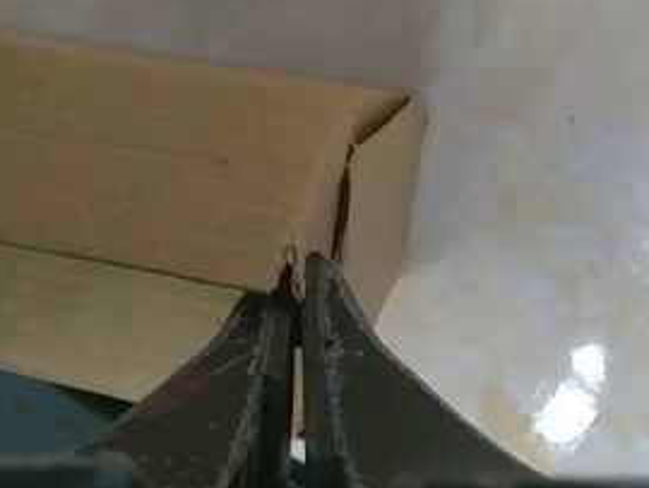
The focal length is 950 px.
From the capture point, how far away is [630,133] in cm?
23.3

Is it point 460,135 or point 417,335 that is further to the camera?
point 417,335

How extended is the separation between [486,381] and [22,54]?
0.154 m

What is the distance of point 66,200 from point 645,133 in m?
0.152

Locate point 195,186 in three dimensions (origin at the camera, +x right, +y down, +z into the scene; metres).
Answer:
(-0.019, -0.009, 0.139)

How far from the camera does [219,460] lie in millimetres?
77

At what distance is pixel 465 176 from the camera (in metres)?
0.246

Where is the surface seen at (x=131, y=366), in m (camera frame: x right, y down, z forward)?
(-0.033, 0.020, 0.162)

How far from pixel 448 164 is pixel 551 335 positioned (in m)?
0.054

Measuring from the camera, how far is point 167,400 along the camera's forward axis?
0.092 m

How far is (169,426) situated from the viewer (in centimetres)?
8.6

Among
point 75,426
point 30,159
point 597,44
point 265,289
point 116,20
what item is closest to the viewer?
point 265,289

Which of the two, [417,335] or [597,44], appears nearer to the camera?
[597,44]

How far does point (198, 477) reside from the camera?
0.238 ft

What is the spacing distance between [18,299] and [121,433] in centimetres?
7.6

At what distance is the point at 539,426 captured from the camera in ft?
0.864

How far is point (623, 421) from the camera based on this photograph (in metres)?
0.257

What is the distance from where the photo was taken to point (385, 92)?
0.227 m

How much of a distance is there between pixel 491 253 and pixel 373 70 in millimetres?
57

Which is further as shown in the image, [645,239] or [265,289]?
[645,239]

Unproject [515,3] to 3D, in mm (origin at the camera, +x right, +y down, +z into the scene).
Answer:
(47, -60, 229)

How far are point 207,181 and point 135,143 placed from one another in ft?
0.052

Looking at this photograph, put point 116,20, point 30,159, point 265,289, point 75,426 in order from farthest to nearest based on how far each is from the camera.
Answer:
point 75,426
point 116,20
point 30,159
point 265,289
